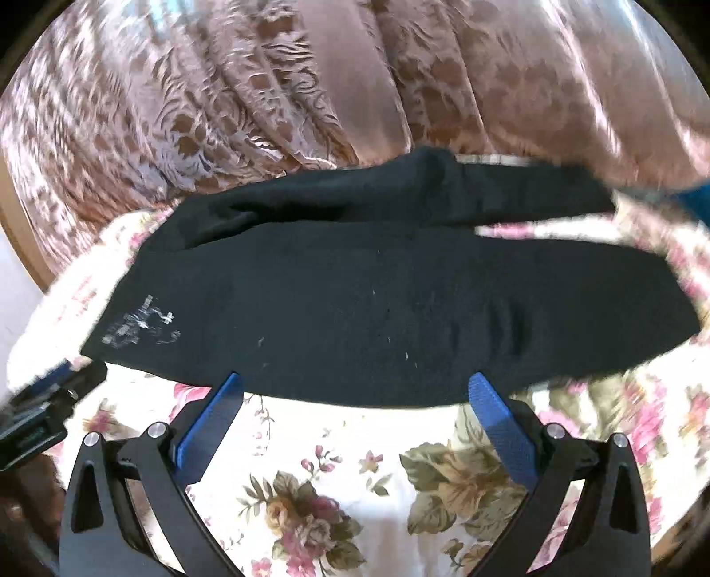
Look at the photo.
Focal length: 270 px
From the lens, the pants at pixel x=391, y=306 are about 214mm away.
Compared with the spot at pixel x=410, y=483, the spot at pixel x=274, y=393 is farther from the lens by 53mm.
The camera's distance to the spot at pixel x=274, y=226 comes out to 315mm.
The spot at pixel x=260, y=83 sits 316mm from the camera.
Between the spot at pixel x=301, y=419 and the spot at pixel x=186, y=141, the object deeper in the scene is the spot at pixel x=186, y=141.
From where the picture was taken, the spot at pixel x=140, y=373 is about 206mm away.
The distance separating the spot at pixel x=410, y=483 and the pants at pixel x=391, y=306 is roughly 131mm.
